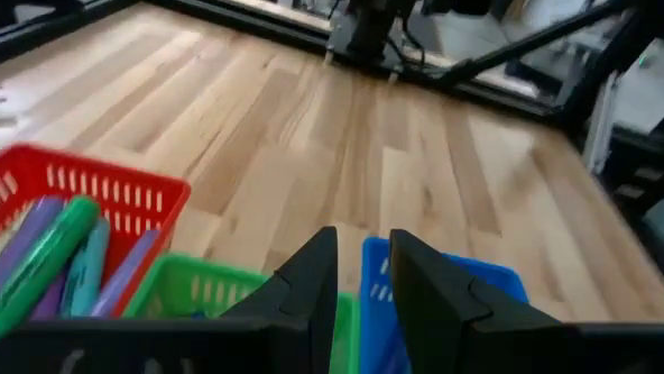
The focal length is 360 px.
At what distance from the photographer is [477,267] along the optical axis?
24.8 centimetres

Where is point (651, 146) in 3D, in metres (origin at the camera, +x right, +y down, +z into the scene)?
(0.542, -0.068, 0.601)

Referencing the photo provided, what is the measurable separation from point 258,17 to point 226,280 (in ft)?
1.855

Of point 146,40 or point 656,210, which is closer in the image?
point 146,40

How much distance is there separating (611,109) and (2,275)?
2.405 feet

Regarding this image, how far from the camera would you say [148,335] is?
35mm

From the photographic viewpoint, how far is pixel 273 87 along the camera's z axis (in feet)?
1.635

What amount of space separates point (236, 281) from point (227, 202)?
0.422 ft

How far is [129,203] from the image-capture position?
0.247 meters

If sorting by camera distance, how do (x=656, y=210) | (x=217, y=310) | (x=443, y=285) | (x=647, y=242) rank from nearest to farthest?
(x=443, y=285) < (x=217, y=310) < (x=647, y=242) < (x=656, y=210)

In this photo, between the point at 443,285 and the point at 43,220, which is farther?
the point at 43,220

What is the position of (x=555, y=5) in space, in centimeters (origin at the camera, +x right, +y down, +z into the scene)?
(196.2, -159.3, 311.1)

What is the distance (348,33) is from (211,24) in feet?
0.759

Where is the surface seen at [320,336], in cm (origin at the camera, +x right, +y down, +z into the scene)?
(-0.2, 2.6, 6.4)

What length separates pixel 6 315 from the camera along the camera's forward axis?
0.575 ft

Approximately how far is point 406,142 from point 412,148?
0.047 feet

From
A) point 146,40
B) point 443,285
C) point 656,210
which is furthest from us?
point 656,210

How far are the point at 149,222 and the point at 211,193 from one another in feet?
0.282

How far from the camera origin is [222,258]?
0.282 meters

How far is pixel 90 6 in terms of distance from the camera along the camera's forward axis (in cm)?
51.4

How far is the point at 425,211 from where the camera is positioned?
38.0 cm

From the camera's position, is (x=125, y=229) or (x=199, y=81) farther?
(x=199, y=81)

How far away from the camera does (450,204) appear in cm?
39.8
